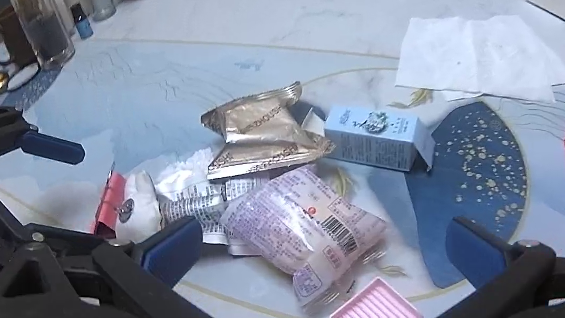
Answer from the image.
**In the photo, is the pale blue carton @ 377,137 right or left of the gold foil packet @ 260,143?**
Right.

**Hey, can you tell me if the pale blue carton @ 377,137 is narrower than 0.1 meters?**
Yep.

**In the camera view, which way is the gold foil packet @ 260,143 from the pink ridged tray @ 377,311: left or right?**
Left.

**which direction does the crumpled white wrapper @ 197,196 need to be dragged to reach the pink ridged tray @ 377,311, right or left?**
Right.

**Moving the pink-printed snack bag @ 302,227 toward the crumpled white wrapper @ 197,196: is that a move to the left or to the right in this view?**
Left.

